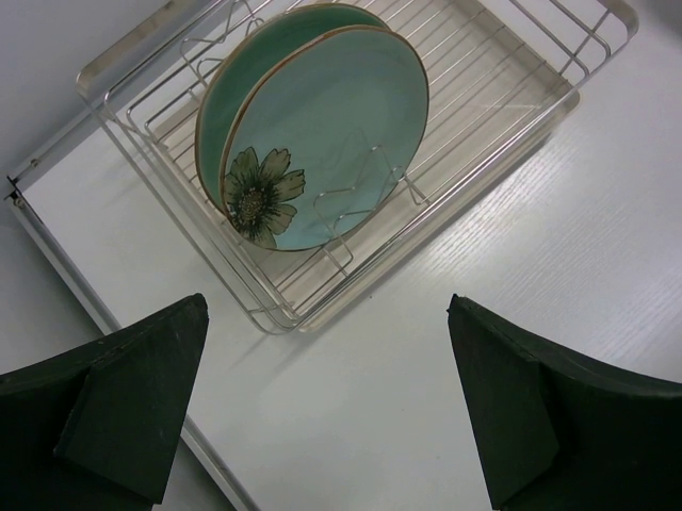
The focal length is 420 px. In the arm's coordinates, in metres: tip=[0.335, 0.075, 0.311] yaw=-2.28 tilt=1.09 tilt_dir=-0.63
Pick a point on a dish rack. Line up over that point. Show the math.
Dish rack: at (503, 85)
Going straight down, the gripper lands at: (381, 333)
Error right in the picture ≈ 0.146 m
Error up in the picture ≈ 0.271 m
Picture right, in the arm's axes = (cos(yaw), sin(yaw)) = (cos(-2.28), sin(-2.28)) = (-0.651, -0.759)
Picture up, in the arm's axes = (-sin(yaw), cos(yaw)) = (0.759, -0.651)
Move = error right * picture right + error up * picture up = 0.146 * (-0.651, -0.759) + 0.271 * (0.759, -0.651) = (0.111, -0.287) m
Goal = tip + move = (0.335, 0.075) + (0.111, -0.287) = (0.446, -0.212) m
Distance to move = sqrt(0.111^2 + (-0.287)^2) = 0.308 m
Lined up before moving (within 0.02 m)? 0.308 >= 0.02, so no
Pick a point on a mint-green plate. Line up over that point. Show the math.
Mint-green plate: at (296, 27)
Going straight down, the gripper lands at: (381, 333)
Error right in the picture ≈ -0.035 m
Error up in the picture ≈ 0.190 m
Picture right, in the arm's axes = (cos(yaw), sin(yaw)) = (cos(-2.28), sin(-2.28)) = (-0.651, -0.759)
Picture up, in the arm's axes = (-sin(yaw), cos(yaw)) = (0.759, -0.651)
Move = error right * picture right + error up * picture up = -0.035 * (-0.651, -0.759) + 0.190 * (0.759, -0.651) = (0.167, -0.097) m
Goal = tip + move = (0.335, 0.075) + (0.167, -0.097) = (0.502, -0.022) m
Distance to move = sqrt(0.167^2 + (-0.097)^2) = 0.193 m
Lined up before moving (within 0.02 m)? 0.193 >= 0.02, so no
